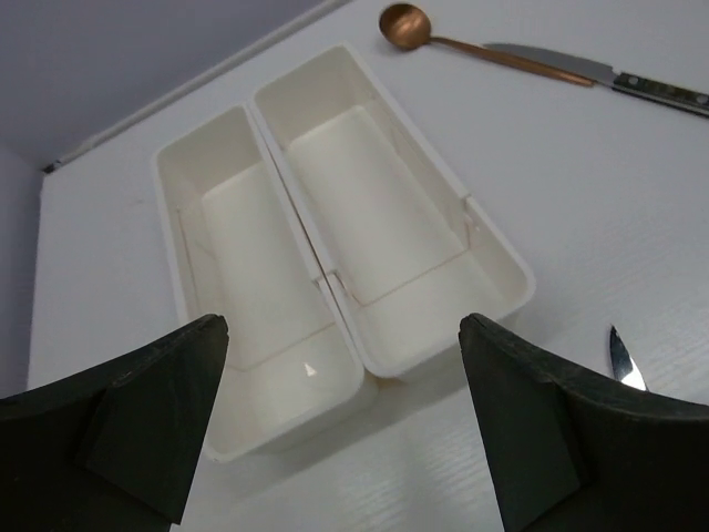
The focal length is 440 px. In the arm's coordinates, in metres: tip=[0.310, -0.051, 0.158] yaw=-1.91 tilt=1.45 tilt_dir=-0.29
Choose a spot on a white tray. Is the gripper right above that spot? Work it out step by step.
White tray: pixel (412, 255)
Going straight down, the gripper lands at: (426, 413)
Offset right in the image ≈ 0.001 m
Offset up in the image ≈ 0.108 m
Image right, in the arm's axes = (cos(yaw), sin(yaw)) = (cos(-1.91), sin(-1.91)) = (-0.333, -0.943)
Image up, in the arm's axes = (-sin(yaw), cos(yaw)) = (0.943, -0.333)
Move = offset right × image right + offset up × image up = 0.001 × (-0.333, -0.943) + 0.108 × (0.943, -0.333) = (0.102, -0.037) m
New position = tip + move = (0.310, -0.051) + (0.102, -0.037) = (0.412, -0.088) m
Distance to move = √(0.102² + (-0.037)²) = 0.109 m
Lined up (within 0.02 m)? 0.109 ≥ 0.02, so no
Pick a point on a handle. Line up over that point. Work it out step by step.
Handle: pixel (688, 100)
Going straight down, the gripper lands at: (426, 413)
Offset right in the image ≈ 0.200 m
Offset up in the image ≈ 0.188 m
Image right, in the arm's axes = (cos(yaw), sin(yaw)) = (cos(-1.91), sin(-1.91)) = (-0.333, -0.943)
Image up, in the arm's axes = (-sin(yaw), cos(yaw)) = (0.943, -0.333)
Move = offset right × image right + offset up × image up = 0.200 × (-0.333, -0.943) + 0.188 × (0.943, -0.333) = (0.111, -0.251) m
New position = tip + move = (0.310, -0.051) + (0.111, -0.251) = (0.421, -0.302) m
Distance to move = √(0.111² + (-0.251)²) = 0.274 m
Already lined up (within 0.02 m)? 0.274 ≥ 0.02, so no
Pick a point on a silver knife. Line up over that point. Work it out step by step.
Silver knife: pixel (626, 371)
Going straight down, the gripper lands at: (426, 413)
Offset right in the image ≈ 0.112 m
Offset up in the image ≈ 0.012 m
Image right, in the arm's axes = (cos(yaw), sin(yaw)) = (cos(-1.91), sin(-1.91)) = (-0.333, -0.943)
Image up, in the arm's axes = (-sin(yaw), cos(yaw)) = (0.943, -0.333)
Move = offset right × image right + offset up × image up = 0.112 × (-0.333, -0.943) + 0.012 × (0.943, -0.333) = (-0.026, -0.110) m
New position = tip + move = (0.310, -0.051) + (-0.026, -0.110) = (0.284, -0.161) m
Distance to move = √((-0.026)² + (-0.110)²) = 0.113 m
Already lined up (within 0.02 m)? 0.113 ≥ 0.02, so no
